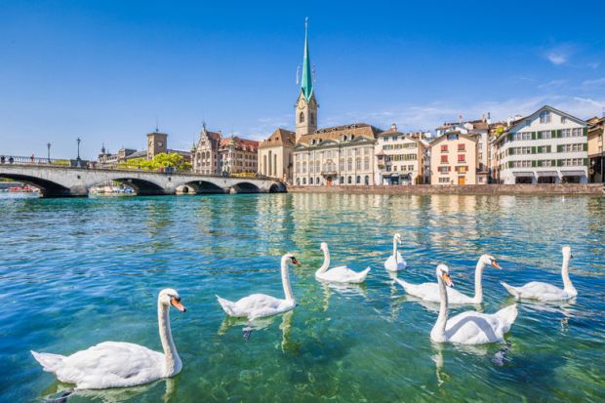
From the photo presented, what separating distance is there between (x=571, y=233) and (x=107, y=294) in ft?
64.5

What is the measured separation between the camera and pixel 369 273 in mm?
9836

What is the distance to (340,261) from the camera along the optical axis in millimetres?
11625

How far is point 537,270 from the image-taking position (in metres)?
10.1

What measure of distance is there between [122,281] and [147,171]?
6011 centimetres

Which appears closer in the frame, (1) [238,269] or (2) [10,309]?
(2) [10,309]

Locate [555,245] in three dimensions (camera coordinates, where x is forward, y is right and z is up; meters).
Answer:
(13.84, 10.30, -1.79)

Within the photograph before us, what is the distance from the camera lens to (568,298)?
7.46 m

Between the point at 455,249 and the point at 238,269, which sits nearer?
the point at 238,269

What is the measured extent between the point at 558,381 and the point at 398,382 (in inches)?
82.9

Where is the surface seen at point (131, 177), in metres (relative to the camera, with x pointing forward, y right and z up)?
(59.81, -30.09, 4.29)

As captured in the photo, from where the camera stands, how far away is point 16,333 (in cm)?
600

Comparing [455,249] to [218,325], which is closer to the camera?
[218,325]

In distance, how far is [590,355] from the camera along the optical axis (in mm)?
5141

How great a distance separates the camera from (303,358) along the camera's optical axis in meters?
5.17

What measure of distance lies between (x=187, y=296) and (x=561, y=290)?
835 centimetres

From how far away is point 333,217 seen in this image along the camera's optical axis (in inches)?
1059

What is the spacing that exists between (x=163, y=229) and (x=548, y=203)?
3940 centimetres

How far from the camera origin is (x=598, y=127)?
61.1 metres

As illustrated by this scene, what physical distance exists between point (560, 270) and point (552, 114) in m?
62.8

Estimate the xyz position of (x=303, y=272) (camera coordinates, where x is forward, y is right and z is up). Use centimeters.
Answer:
(1007, 4, -211)

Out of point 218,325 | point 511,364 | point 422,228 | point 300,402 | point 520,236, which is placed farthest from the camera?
point 422,228

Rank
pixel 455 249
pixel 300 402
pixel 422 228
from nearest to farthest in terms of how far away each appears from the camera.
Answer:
1. pixel 300 402
2. pixel 455 249
3. pixel 422 228
